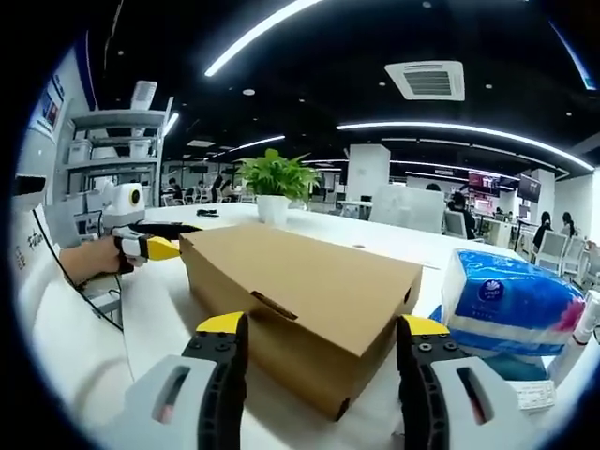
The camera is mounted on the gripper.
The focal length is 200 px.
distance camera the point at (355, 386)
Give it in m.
0.09 meters

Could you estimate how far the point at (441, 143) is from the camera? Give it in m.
4.28 meters

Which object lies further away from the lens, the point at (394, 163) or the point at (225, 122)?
the point at (394, 163)

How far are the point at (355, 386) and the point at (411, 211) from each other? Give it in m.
1.18 meters

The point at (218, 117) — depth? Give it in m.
3.63 meters

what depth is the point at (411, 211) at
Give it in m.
1.11 meters

